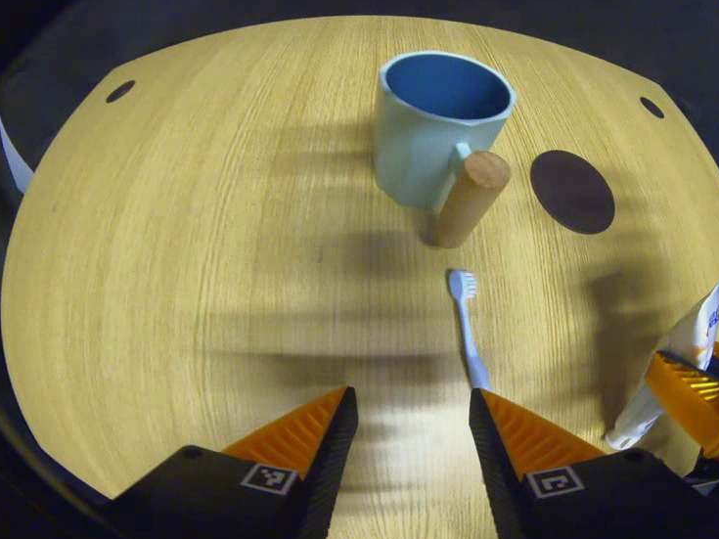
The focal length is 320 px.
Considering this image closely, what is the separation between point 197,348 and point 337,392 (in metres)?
0.122

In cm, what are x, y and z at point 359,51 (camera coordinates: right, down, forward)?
(-1.5, -29.5, 29.1)

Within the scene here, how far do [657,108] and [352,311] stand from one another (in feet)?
2.006

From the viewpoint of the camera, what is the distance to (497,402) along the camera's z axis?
0.386 feet

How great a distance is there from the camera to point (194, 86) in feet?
0.966

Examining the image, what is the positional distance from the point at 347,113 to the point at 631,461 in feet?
1.070

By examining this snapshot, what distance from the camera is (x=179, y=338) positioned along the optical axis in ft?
0.664

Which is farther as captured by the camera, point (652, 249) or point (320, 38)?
point (320, 38)

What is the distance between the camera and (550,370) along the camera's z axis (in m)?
0.183

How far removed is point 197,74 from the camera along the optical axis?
30.4 centimetres

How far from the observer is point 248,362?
0.643 ft

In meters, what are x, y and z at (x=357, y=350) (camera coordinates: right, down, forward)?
(-0.003, 0.060, 0.198)

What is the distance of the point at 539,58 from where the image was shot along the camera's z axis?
0.290 metres

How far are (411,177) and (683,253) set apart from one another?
317mm

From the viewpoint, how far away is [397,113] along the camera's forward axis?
149 mm

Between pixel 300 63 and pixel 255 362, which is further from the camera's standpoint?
pixel 300 63

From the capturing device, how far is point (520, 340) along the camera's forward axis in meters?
0.190

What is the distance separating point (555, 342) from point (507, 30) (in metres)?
0.517

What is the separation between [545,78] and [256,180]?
1.203ft

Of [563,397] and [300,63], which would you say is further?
[300,63]

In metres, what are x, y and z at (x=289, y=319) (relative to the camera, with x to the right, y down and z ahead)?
(-0.048, 0.038, 0.204)
